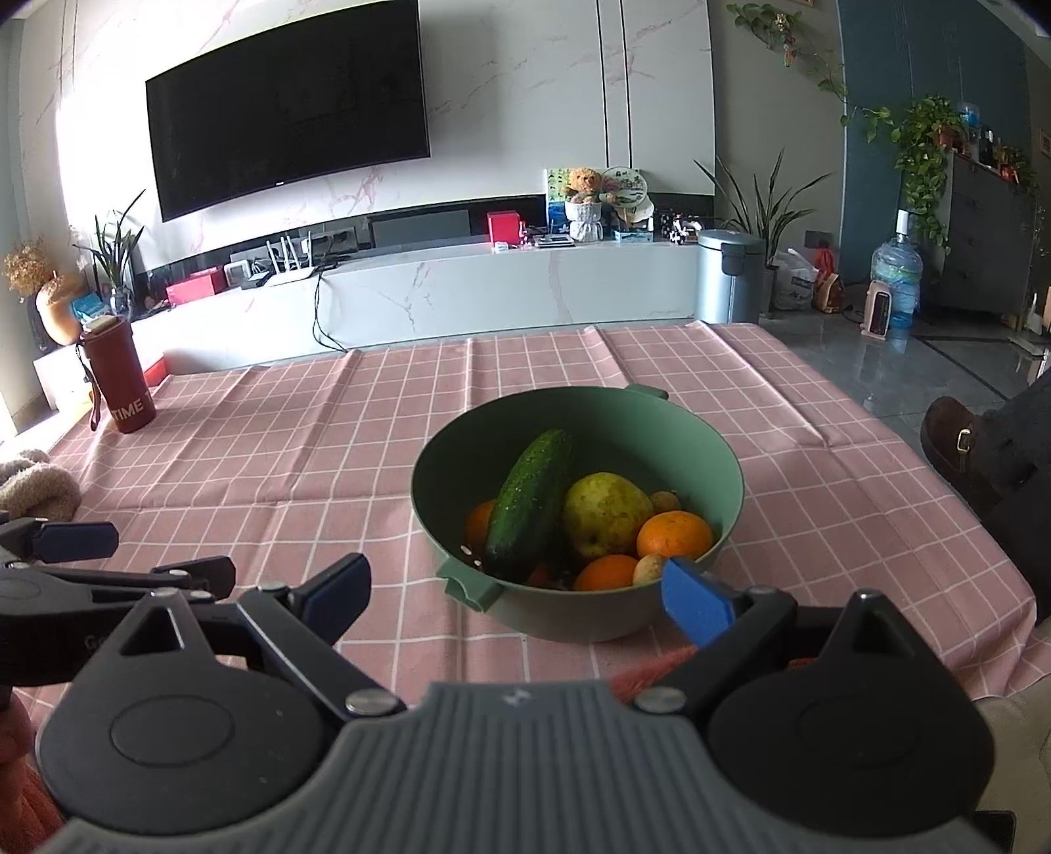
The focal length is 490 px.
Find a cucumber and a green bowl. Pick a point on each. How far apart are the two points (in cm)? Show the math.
Cucumber: at (529, 502), depth ≈ 27.0 cm
Green bowl: at (696, 433), depth ≈ 31.4 cm
Difference across the image ≈ 12.0 cm
Depth difference = 31.4 - 27.0 = 4.4 cm
Total distance = √(difference across the image² + depth difference²) = √(12.0² + 4.4²) = 12.8 cm
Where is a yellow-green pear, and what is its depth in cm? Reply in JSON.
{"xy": [604, 512], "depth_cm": 28.1}
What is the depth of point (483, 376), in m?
0.576
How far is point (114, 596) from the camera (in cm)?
10.6
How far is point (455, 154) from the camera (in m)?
1.679
